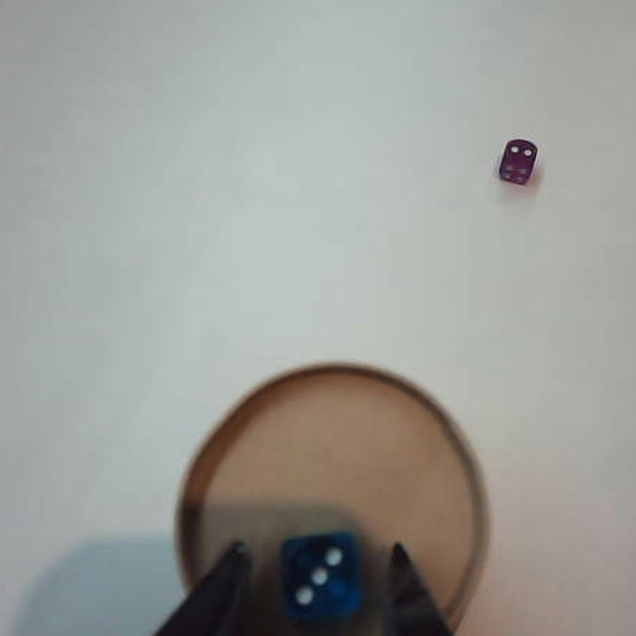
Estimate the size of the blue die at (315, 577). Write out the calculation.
True size ≈ 1.2 cm
Edge pixels: (283, 579), (359, 575)
Size in the image = √((359 − 283)² + (579 − 575)²) = 76 px
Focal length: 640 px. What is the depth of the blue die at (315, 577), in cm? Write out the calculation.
Depth = focal length × true size ÷ size in the image = 640 × 1.2 ÷ 76 = 10.1 cm
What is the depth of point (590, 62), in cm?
27.0
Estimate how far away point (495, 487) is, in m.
0.200
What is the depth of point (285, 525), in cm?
11.0
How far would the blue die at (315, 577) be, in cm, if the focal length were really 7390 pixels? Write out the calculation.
Depth = focal length × true size ÷ size in the image = 7390 × 1.2 ÷ 76 = 116.7 cm
